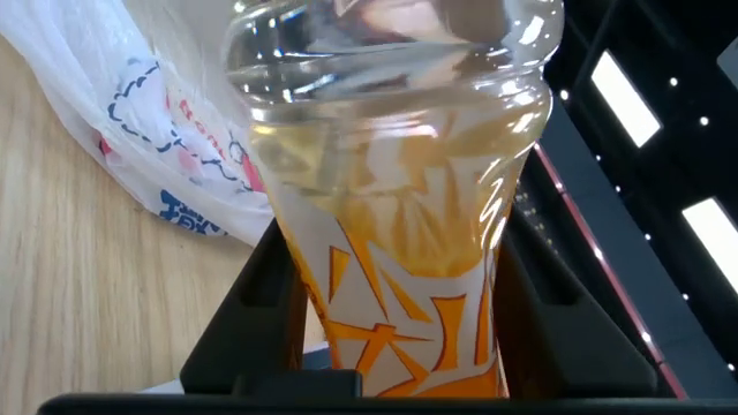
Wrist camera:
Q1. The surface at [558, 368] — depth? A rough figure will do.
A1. approx. 7 cm

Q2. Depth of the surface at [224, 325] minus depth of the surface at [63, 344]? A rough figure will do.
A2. approx. -5 cm

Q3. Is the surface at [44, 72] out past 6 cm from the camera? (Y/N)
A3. Y

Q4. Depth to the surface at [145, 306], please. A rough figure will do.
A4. approx. 17 cm

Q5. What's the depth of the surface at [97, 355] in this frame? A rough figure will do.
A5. approx. 14 cm

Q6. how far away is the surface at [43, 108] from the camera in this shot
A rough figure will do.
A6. approx. 16 cm

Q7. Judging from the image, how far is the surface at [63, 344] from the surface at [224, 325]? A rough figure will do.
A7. approx. 9 cm

